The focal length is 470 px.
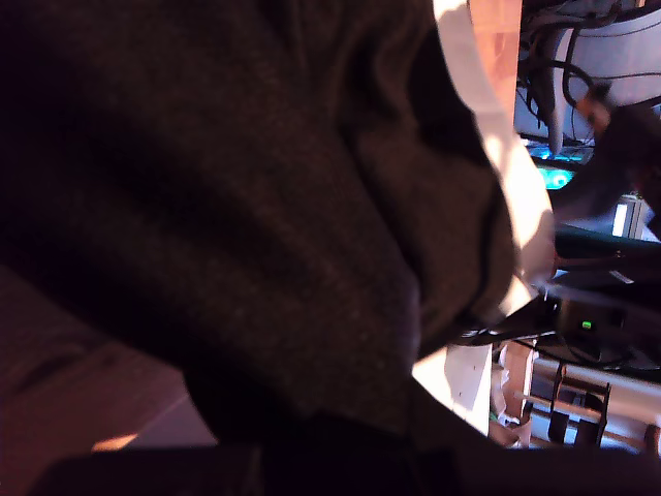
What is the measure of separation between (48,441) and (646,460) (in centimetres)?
17.1

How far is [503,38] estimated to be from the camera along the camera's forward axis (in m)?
0.493

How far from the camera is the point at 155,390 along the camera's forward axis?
0.190 metres

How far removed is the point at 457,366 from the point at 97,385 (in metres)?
0.451

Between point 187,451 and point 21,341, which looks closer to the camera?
point 187,451

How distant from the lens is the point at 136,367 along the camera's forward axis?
180 mm

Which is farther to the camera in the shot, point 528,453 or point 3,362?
point 3,362

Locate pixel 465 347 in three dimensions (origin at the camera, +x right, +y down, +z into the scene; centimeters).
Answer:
(14.5, 10.7, 55.2)

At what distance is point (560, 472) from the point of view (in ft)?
0.174

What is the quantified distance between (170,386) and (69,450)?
0.042 metres

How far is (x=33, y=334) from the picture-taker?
146 millimetres

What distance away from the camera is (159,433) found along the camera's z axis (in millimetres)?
196

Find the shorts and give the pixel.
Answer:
(239, 217)

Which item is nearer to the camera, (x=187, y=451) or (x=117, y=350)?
(x=187, y=451)

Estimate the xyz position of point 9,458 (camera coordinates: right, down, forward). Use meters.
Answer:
(-0.104, 0.063, 0.146)

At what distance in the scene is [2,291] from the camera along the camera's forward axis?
0.448 feet

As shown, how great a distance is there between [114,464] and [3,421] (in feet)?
0.387

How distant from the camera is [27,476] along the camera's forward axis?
0.151 meters
